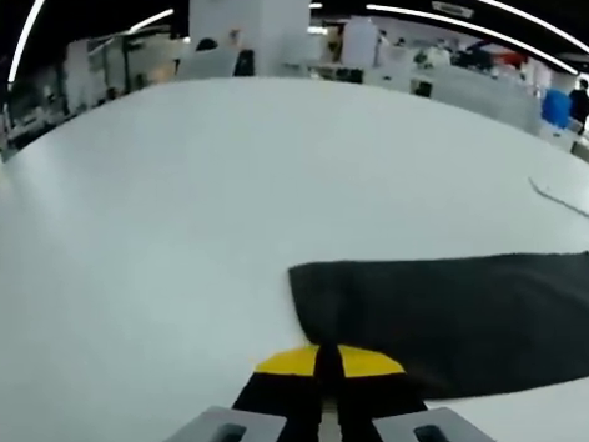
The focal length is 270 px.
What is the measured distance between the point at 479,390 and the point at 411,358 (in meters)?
0.051

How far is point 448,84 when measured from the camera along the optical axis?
83.7cm

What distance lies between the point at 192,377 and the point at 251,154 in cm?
30.6

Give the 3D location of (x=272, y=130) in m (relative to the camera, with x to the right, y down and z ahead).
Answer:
(-0.041, -0.158, 0.445)

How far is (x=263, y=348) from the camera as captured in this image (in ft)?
0.471

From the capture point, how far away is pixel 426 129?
0.454 m

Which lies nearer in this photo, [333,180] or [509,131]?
[333,180]

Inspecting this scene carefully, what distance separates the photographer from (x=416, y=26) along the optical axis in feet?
13.527

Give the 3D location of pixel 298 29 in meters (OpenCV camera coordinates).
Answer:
(-0.023, -2.003, 2.247)

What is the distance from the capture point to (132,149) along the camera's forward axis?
1.519ft

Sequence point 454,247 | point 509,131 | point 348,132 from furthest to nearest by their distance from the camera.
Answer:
point 509,131, point 348,132, point 454,247

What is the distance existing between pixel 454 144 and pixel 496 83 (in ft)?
2.405

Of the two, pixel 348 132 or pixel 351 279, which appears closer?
pixel 351 279

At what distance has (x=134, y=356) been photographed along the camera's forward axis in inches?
5.20

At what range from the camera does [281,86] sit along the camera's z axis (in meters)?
0.788

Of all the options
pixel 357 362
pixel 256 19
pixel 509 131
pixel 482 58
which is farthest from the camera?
pixel 482 58

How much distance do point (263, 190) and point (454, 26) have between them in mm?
6325

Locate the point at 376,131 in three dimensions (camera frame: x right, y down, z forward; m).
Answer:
(0.137, -0.156, 0.424)

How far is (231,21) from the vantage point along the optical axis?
6.933ft

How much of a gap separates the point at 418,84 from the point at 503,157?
6.156 ft

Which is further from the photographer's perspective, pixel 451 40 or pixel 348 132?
pixel 451 40

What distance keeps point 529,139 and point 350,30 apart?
1828mm

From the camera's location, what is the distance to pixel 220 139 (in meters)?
0.431
